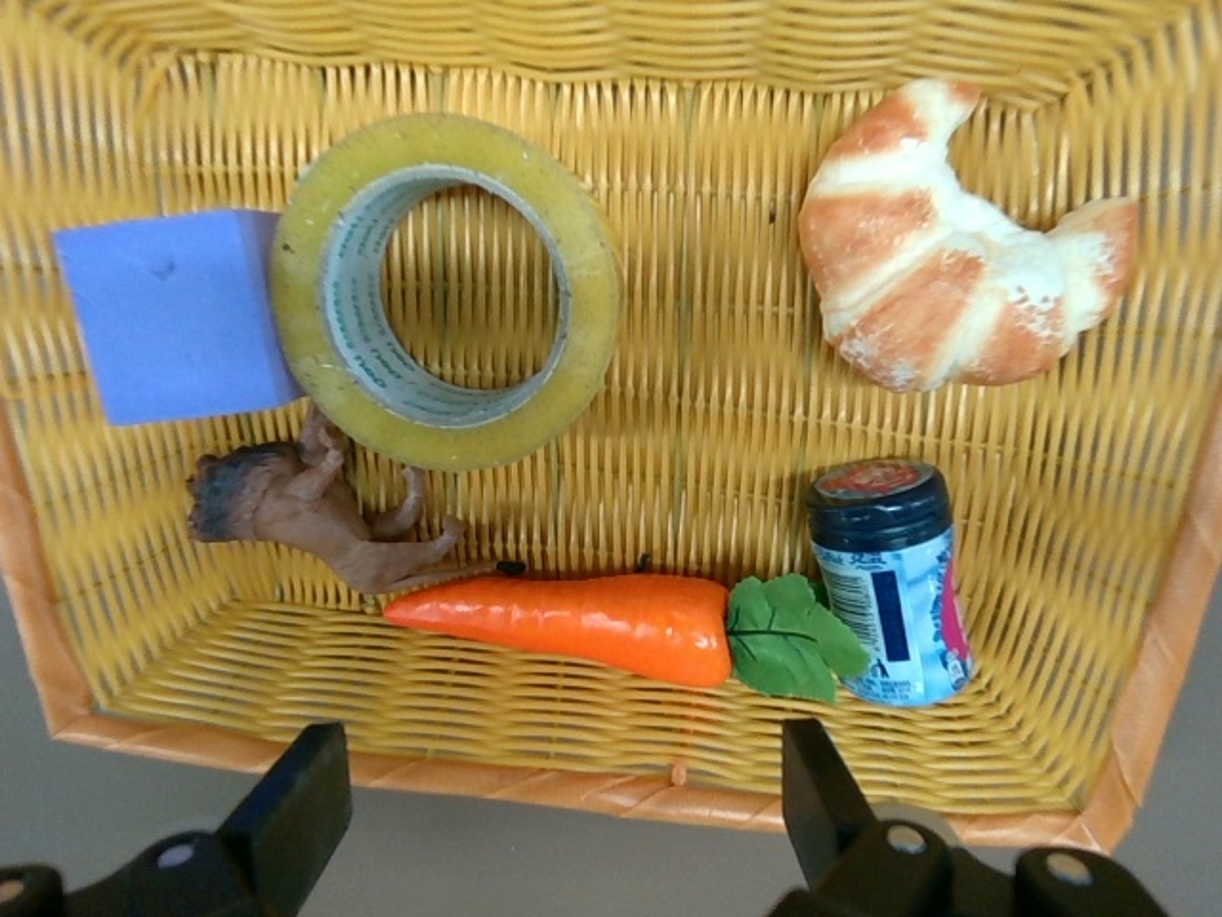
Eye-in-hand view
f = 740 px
Query: Would you mind estimating how wide the tape is in inches? A rough figure will do.
Result: 4 in
Query: Can you tell how far the tray is from the camera in inches? A rough figure will do.
Result: 10 in
Query: Is the small jar more than 1 in in width?
Result: yes
Query: In this picture, how far from the camera is the small jar in inches? A rough figure will do.
Result: 10 in
Query: What's the length of the vector from the carrot at (573, 621) to the tape at (583, 306) in inches? A rough figure will do.
Result: 5 in
